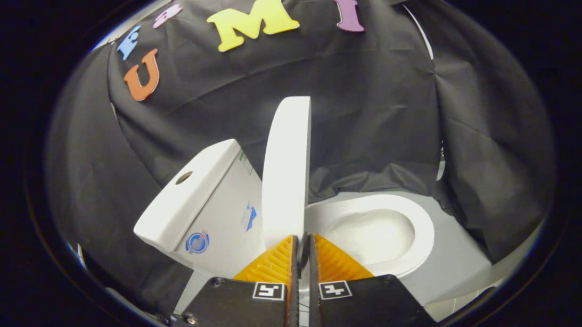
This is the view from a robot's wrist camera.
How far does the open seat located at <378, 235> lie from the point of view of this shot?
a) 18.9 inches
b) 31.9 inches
a
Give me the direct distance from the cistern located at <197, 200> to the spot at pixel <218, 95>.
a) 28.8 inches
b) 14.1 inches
a
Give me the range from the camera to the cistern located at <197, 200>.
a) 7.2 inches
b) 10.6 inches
b
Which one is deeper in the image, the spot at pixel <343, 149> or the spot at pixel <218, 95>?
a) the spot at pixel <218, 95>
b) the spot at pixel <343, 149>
b
